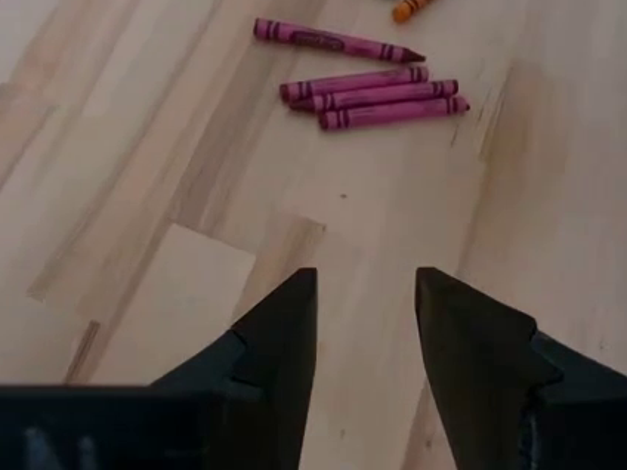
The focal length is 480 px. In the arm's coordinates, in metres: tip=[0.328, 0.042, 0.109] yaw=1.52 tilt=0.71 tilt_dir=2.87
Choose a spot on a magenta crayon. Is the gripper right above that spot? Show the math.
Magenta crayon: pixel (271, 30)
Going straight down, the gripper lands at: (308, 335)
Error right in the image ≈ -0.024 m
Error up in the image ≈ 0.151 m
Image right, in the arm's axes = (cos(yaw), sin(yaw)) = (cos(1.52), sin(1.52)) = (0.051, 0.999)
Image up, in the arm's axes = (-sin(yaw), cos(yaw)) = (-0.999, 0.051)
Move = error right * image right + error up * image up = -0.024 * (0.051, 0.999) + 0.151 * (-0.999, 0.051) = (-0.152, -0.016) m
New position = tip + move = (0.328, 0.042) + (-0.152, -0.016) = (0.176, 0.026) m
Distance to move = sqrt((-0.152)^2 + (-0.016)^2) = 0.153 m
Lined up (within 0.02 m)? 0.153 >= 0.02, so no
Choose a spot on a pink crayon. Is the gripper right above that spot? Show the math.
Pink crayon: pixel (373, 116)
Going straight down, the gripper lands at: (308, 335)
Error right in the image ≈ 0.030 m
Error up in the image ≈ 0.108 m
Image right, in the arm's axes = (cos(yaw), sin(yaw)) = (cos(1.52), sin(1.52)) = (0.051, 0.999)
Image up, in the arm's axes = (-sin(yaw), cos(yaw)) = (-0.999, 0.051)
Move = error right * image right + error up * image up = 0.030 * (0.051, 0.999) + 0.108 * (-0.999, 0.051) = (-0.106, 0.035) m
New position = tip + move = (0.328, 0.042) + (-0.106, 0.035) = (0.222, 0.077) m
Distance to move = sqrt((-0.106)^2 + 0.035^2) = 0.112 m
Lined up (within 0.02 m)? 0.112 >= 0.02, so no
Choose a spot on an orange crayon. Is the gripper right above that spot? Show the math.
Orange crayon: pixel (414, 3)
Going straight down, the gripper lands at: (308, 335)
Error right in the image ≈ 0.054 m
Error up in the image ≈ 0.179 m
Image right, in the arm's axes = (cos(yaw), sin(yaw)) = (cos(1.52), sin(1.52)) = (0.051, 0.999)
Image up, in the arm's axes = (-sin(yaw), cos(yaw)) = (-0.999, 0.051)
Move = error right * image right + error up * image up = 0.054 * (0.051, 0.999) + 0.179 * (-0.999, 0.051) = (-0.176, 0.063) m
New position = tip + move = (0.328, 0.042) + (-0.176, 0.063) = (0.152, 0.105) m
Distance to move = sqrt((-0.176)^2 + 0.063^2) = 0.187 m
Lined up (within 0.02 m)? 0.187 >= 0.02, so no
